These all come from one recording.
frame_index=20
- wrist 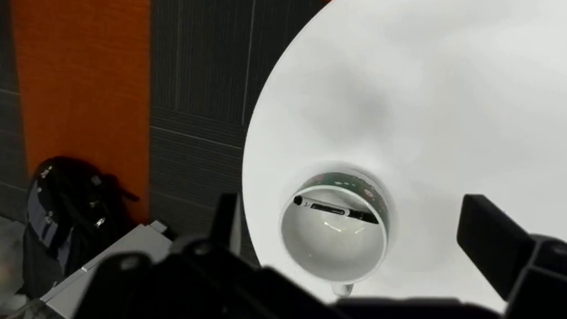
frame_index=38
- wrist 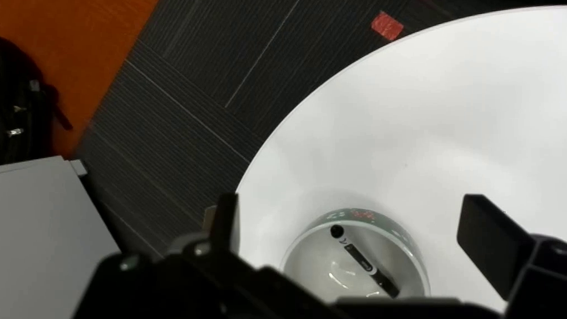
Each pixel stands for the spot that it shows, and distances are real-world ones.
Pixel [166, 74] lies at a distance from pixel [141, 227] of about 49 centimetres.
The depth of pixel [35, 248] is 103 centimetres.
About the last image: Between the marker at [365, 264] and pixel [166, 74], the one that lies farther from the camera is pixel [166, 74].
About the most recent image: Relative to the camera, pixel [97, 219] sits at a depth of 126 centimetres.
